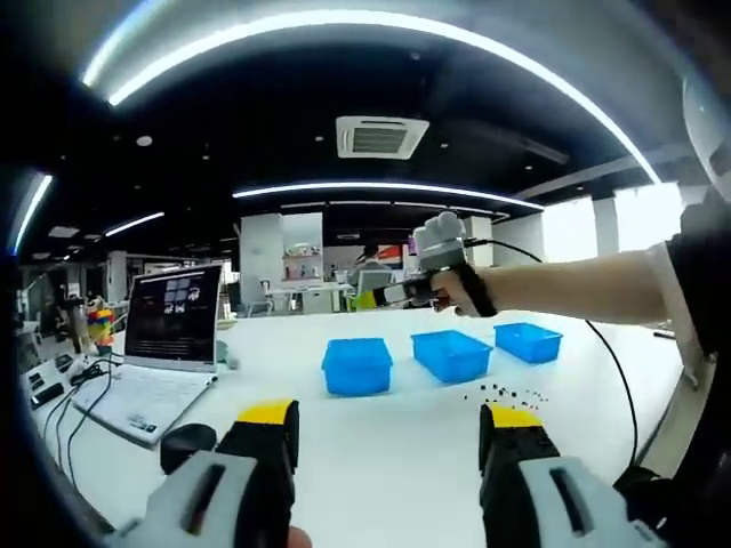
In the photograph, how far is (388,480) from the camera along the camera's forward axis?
190 mm

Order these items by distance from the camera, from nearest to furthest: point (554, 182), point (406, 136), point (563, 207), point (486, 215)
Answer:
1. point (406, 136)
2. point (554, 182)
3. point (563, 207)
4. point (486, 215)

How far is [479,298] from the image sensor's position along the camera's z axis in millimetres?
288

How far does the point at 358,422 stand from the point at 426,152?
128.46 inches

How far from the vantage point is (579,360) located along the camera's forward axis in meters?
0.405

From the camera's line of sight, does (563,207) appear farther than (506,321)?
Yes

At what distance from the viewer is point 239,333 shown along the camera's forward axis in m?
0.784

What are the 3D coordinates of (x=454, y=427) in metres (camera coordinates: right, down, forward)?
(0.094, 0.175, 0.274)

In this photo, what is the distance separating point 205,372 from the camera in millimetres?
378

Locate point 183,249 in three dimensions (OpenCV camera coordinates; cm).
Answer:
(-413.2, -95.6, 365.1)

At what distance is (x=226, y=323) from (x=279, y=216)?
13.561ft

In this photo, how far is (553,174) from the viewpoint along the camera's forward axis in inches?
111.29

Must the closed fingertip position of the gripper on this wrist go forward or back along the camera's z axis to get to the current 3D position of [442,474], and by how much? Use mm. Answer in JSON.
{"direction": "forward", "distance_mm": 68}

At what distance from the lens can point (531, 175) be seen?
3.039 m

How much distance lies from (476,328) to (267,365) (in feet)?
2.232

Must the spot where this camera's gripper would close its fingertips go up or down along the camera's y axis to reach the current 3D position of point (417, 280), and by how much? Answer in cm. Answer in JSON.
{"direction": "up", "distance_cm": 7.1}

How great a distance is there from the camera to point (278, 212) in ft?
14.500

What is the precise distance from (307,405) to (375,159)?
3.301 metres

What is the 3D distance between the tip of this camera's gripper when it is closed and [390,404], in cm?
25.5

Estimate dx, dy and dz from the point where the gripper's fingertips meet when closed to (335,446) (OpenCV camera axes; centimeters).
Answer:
(-5.5, 13.2, 12.1)

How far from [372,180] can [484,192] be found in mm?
2059

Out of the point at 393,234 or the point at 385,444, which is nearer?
the point at 385,444

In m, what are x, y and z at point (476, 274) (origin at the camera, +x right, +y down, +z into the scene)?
(0.121, -0.027, 0.293)

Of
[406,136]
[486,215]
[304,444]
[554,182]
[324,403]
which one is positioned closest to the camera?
[304,444]

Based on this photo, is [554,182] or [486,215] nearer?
[554,182]

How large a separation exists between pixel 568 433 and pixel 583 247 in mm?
4809

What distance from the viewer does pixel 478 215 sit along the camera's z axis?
4822mm
